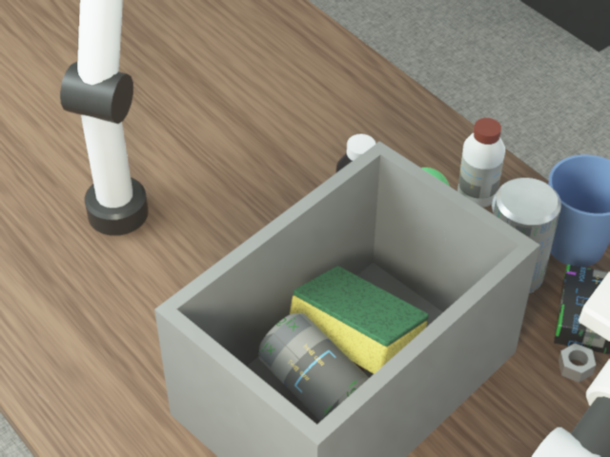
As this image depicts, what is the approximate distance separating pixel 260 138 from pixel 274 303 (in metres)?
0.318

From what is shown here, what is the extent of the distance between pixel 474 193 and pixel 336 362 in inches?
13.84

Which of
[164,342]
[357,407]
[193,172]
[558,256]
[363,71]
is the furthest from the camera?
[363,71]

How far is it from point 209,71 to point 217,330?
49.9cm

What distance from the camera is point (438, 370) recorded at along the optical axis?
1075 mm

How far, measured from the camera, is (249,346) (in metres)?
1.187

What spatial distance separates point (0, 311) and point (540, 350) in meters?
0.573

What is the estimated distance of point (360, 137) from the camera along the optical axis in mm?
1263

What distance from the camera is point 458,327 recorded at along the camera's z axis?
1.053m

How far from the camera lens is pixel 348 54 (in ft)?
5.061

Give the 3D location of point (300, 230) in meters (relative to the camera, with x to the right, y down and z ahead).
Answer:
(-0.004, 0.002, 1.138)

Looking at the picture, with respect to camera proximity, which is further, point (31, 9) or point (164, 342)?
point (31, 9)

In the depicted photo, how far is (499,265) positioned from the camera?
1080 mm

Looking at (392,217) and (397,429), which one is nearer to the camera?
(397,429)

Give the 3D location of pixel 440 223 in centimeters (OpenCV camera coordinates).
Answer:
(13.5, -0.5, 116.7)

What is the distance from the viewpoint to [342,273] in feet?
3.871

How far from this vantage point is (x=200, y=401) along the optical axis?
1.089 meters
